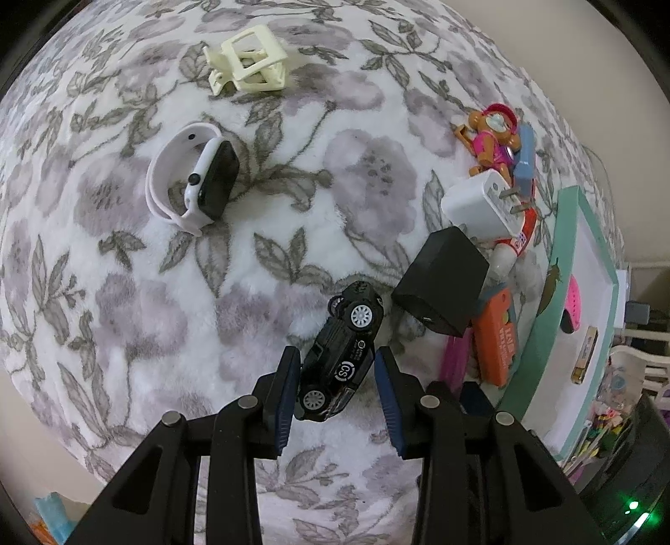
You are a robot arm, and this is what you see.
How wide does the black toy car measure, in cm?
2.9 cm.
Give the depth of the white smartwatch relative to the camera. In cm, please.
9.1 cm.
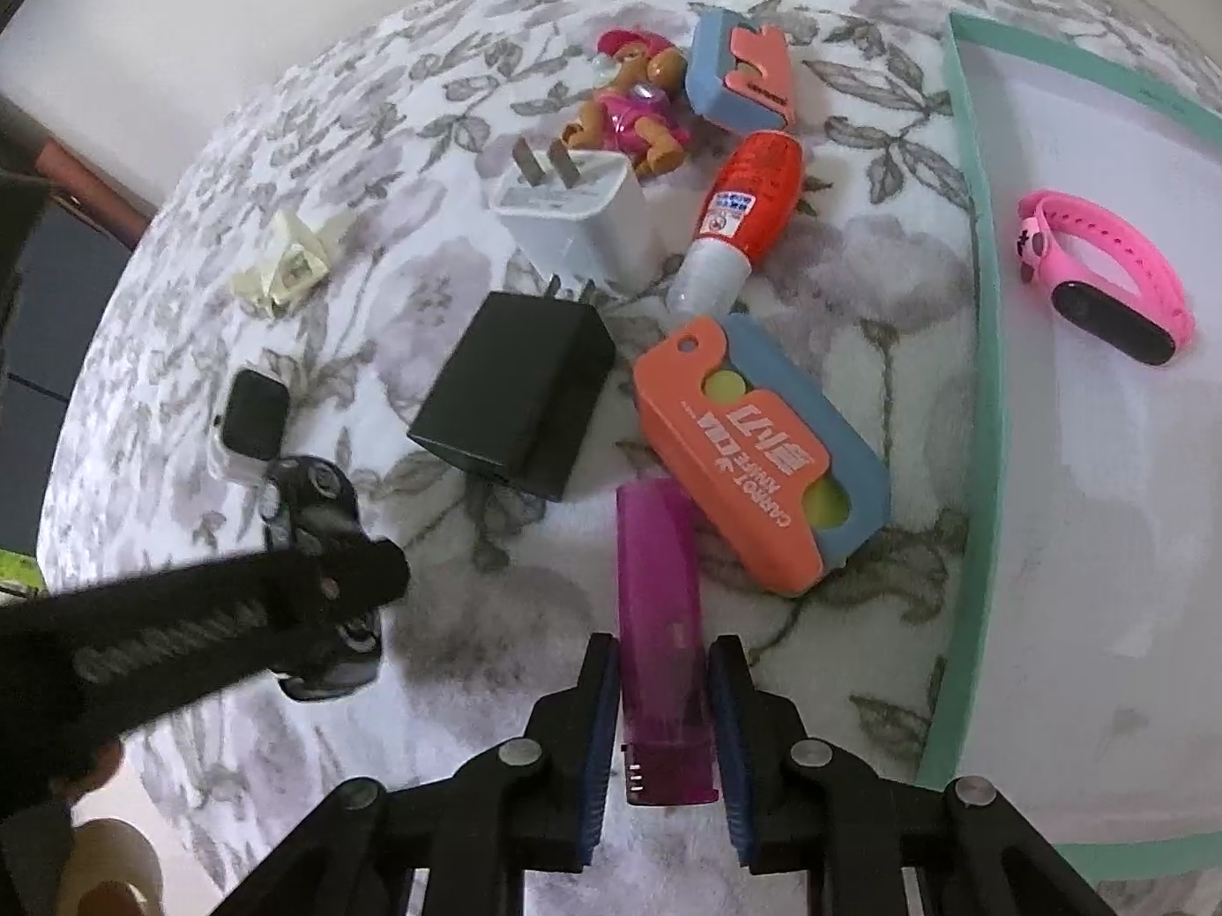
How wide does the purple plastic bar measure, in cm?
1.9 cm.
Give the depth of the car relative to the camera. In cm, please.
13.3 cm.
